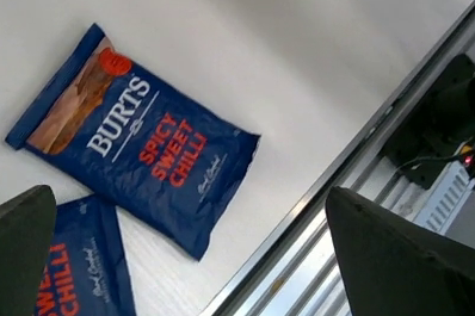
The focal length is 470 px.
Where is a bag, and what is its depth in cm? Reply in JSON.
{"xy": [106, 121], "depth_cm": 40.8}
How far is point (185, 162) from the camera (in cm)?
42.1
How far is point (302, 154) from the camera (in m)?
0.490
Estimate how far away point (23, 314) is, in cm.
12.0
